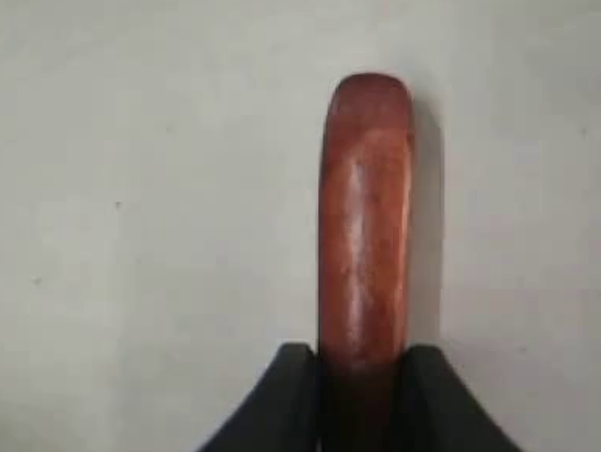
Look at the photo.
front-most of the spot at pixel (x=162, y=107), the spot at pixel (x=345, y=415) ... the spot at pixel (x=345, y=415)
the spot at pixel (x=207, y=140) z-depth ... 0.144 m
the spot at pixel (x=333, y=359) depth estimate ... 0.115 m
depth of the spot at pixel (x=578, y=226) ... 0.124 m
the spot at pixel (x=528, y=432) depth (from camera) ... 0.125 m
camera range to the spot at pixel (x=500, y=348) ... 0.127 m
the spot at pixel (x=578, y=226) distance from the spot at pixel (x=345, y=415) ... 0.049 m
